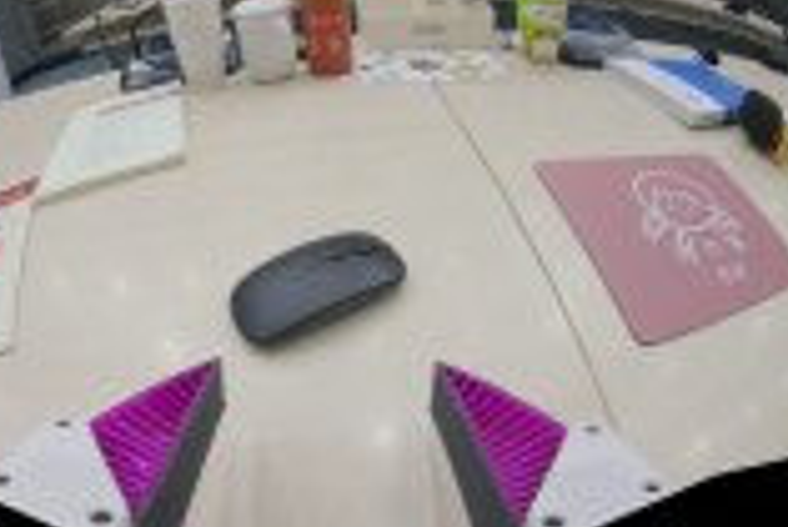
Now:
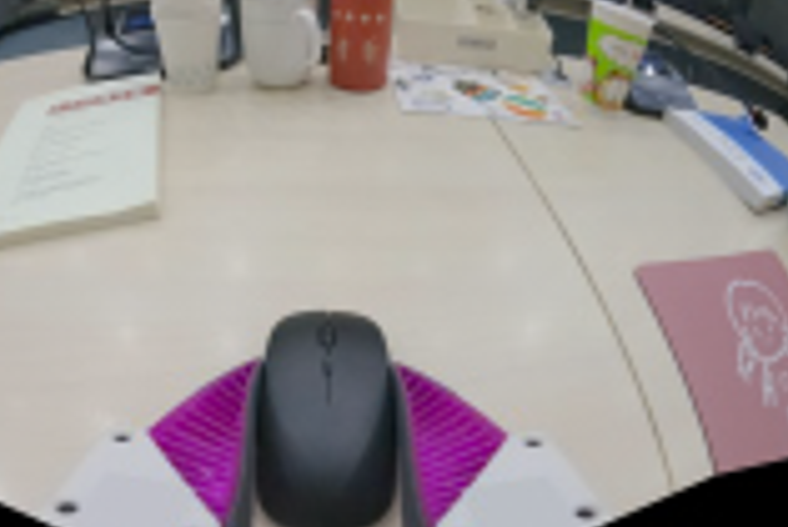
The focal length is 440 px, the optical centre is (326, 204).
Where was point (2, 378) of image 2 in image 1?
[77, 261]
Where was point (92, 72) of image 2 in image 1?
[128, 85]
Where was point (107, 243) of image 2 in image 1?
[151, 182]
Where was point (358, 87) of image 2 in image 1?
[330, 73]
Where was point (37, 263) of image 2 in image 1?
[102, 199]
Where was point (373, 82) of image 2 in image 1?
[341, 68]
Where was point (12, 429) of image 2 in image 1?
[82, 285]
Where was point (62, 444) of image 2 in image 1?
[117, 285]
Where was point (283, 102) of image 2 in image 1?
[273, 90]
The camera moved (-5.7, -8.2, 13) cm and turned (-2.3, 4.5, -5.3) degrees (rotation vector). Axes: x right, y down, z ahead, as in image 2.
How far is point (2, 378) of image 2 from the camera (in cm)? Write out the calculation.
In image 1: (77, 261)
Lens distortion: too large to triangulate
Depth by eye ~ 17.7 cm
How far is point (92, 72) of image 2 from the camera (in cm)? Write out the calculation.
In image 1: (128, 85)
Lens distortion: too large to triangulate
Depth by eye ~ 47.1 cm
